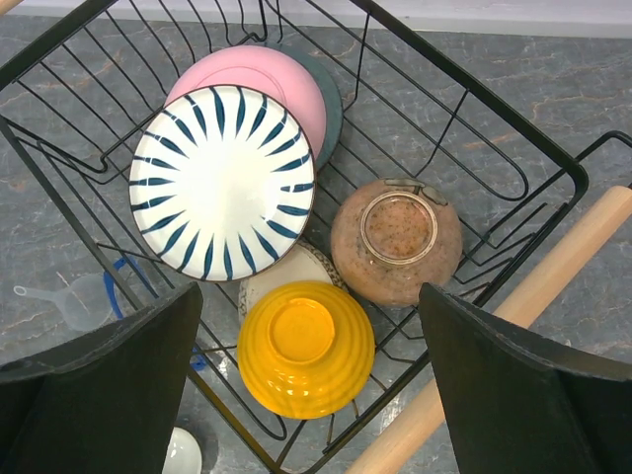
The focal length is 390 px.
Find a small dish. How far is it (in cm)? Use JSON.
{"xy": [222, 173], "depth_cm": 40.2}
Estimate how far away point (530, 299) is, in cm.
21.9
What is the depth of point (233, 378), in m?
0.405
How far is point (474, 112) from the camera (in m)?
0.466
